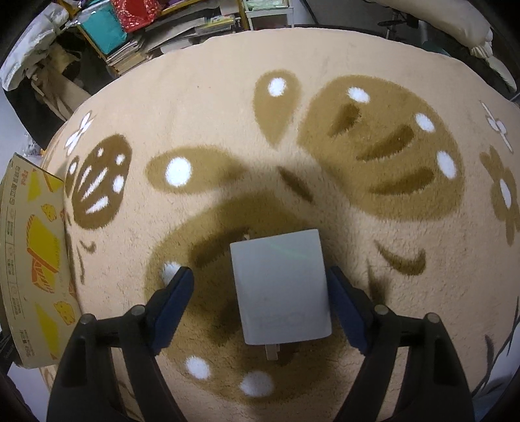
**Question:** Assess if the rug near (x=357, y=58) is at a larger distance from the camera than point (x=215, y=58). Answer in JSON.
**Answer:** {"answer": false}

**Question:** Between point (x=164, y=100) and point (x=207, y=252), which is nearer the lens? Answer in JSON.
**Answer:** {"answer": "point (x=207, y=252)"}

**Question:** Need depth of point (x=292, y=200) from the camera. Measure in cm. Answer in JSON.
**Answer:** {"answer_cm": 13.3}

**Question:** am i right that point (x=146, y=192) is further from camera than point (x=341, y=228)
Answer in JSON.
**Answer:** {"answer": true}

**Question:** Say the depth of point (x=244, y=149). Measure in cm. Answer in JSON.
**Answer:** {"answer_cm": 14.8}

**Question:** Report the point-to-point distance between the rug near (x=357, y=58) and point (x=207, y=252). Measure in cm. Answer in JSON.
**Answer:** {"answer_cm": 26.9}

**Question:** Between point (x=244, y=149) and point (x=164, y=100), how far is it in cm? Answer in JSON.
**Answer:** {"answer_cm": 13.3}

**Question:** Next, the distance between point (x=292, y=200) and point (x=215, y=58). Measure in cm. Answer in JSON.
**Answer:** {"answer_cm": 21.7}

